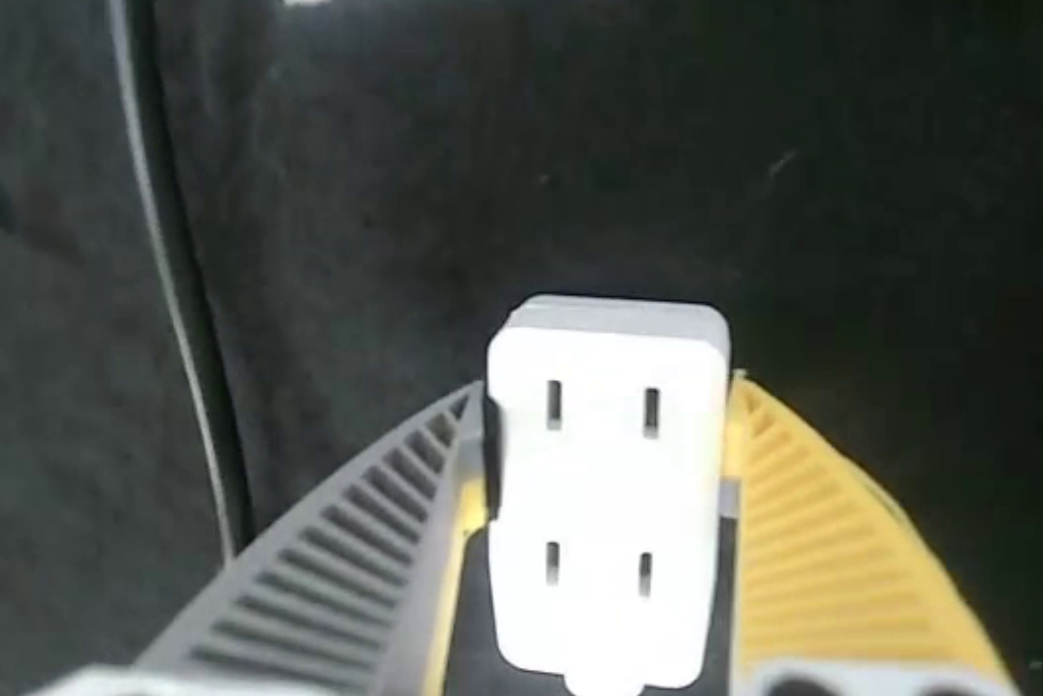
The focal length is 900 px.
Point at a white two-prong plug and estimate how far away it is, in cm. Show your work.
Location: (608, 389)
Edges: (502, 494), (716, 508)
Apparent size = √((716 − 502)² + (508 − 494)²) = 214 px
Actual size ≈ 2.8 cm
Depth = focal length × actual size / apparent size = 900 × 2.8 / 214 = 11.8 cm
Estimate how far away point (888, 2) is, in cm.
10.7
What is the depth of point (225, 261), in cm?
12.2
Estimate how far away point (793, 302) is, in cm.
12.1
